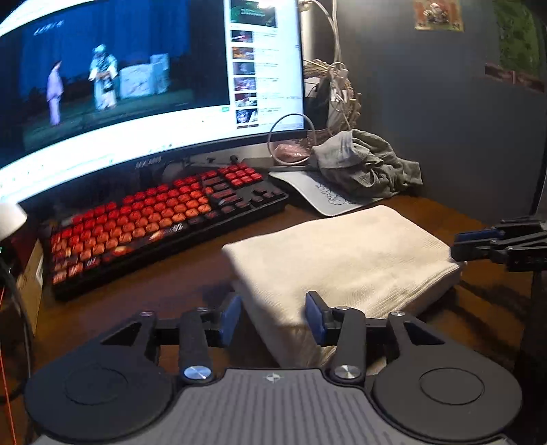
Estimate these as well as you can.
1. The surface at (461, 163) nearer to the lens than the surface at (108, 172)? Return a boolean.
false
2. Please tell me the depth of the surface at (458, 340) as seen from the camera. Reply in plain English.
16.8 cm, roughly.
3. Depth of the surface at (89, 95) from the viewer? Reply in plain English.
I'd estimate 23.8 cm.
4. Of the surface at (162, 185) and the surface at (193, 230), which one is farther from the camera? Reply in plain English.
I think the surface at (162, 185).
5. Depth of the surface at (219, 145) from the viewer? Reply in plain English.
About 38.9 cm from the camera.
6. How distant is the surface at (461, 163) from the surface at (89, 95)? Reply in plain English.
About 60.6 cm apart.
